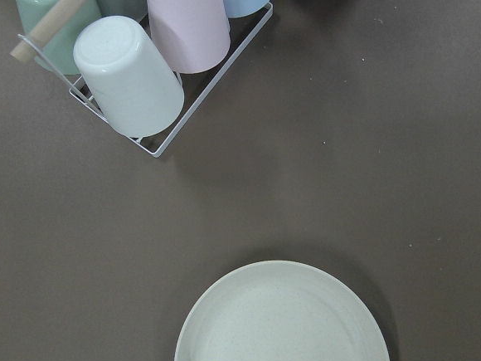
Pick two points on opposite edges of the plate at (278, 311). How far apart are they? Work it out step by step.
True span ≈ 17.1 cm
Edge pixels: (190, 312), (369, 312)
Span in pixels = 369 - 190 = 179 px
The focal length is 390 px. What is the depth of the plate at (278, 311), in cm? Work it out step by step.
Distance = focal length · true span / span in pixels = 390 · 17.1 / 179 = 37.3 cm
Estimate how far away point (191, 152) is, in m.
0.43
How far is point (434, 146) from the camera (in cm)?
42.0
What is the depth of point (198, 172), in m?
0.43
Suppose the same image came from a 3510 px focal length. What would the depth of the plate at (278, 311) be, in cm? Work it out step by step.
Distance = focal length · true span / span in pixels = 3510 · 17.1 / 179 = 335.3 cm
